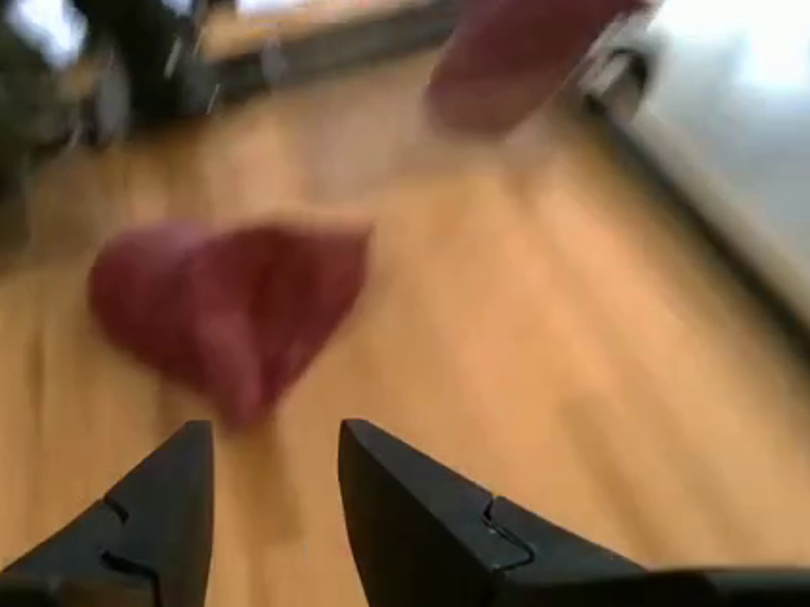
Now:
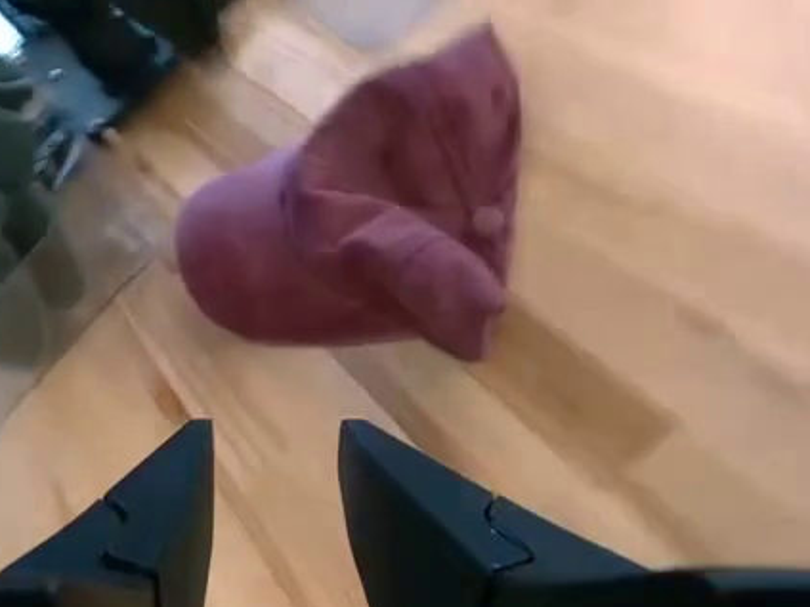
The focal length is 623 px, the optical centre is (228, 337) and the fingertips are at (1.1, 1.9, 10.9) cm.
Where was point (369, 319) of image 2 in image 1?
[187, 374]
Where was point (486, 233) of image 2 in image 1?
[282, 363]
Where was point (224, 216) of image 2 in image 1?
[139, 253]
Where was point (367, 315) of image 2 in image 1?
[187, 369]
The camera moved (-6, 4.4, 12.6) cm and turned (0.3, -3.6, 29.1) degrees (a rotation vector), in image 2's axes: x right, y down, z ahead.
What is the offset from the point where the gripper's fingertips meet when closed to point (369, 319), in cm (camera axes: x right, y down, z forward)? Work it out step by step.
Same point in image 1: (187, 374)
Lens distortion: small
With the camera's turn undone = (187, 374) rotated by (-0.3, 3.6, -29.1) degrees = (248, 383)
Parallax in x = 248 - 369 = -121 px
Pixels from centre = 248 - 228 = 20 px
Depth = (focal length * move right - pixels from centre * move ahead) / parallax = (623 * (-6) - 20 * 12.6) / (-121) = (-3738 - 252) / (-121) = -3990 / (-121) = 33.0 cm
Right of the camera = (x - centre x) * depth / focal length = (369 - 228) * 33.0 / 623 = 7.5 cm
Down from the camera = (y - centre y) * depth / focal length = (319 - 337) * 33.0 / 623 = -1.0 cm
Offset = (right, down, depth) - fingertips = (7.5, -1.0, 33.0) - (1.1, 1.9, 10.9) = (6.4, -2.9, 22.1) cm
Between the fingers? no
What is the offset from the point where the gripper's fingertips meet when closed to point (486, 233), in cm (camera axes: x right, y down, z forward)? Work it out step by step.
Same point in image 1: (282, 363)
Lens distortion: small
With the camera's turn undone = (282, 363) rotated by (-0.3, 3.6, -29.1) degrees = (327, 327)
Parallax in x = 327 - 486 = -159 px
Pixels from centre = 327 - 228 = 99 px
Depth = (focal length * move right - pixels from centre * move ahead) / parallax = (623 * (-6) - 99 * 12.6) / (-159) = (-3738 - 1247.4) / (-159) = -4985.4 / (-159) = 31.4 cm
Right of the camera = (x - centre x) * depth / focal length = (486 - 228) * 31.4 / 623 = 13.0 cm
Down from the camera = (y - centre y) * depth / focal length = (233 - 337) * 31.4 / 623 = -5.2 cm
Offset = (right, down, depth) - fingertips = (13.0, -5.2, 31.4) - (1.1, 1.9, 10.9) = (11.9, -7.1, 20.5) cm
Between the fingers? no
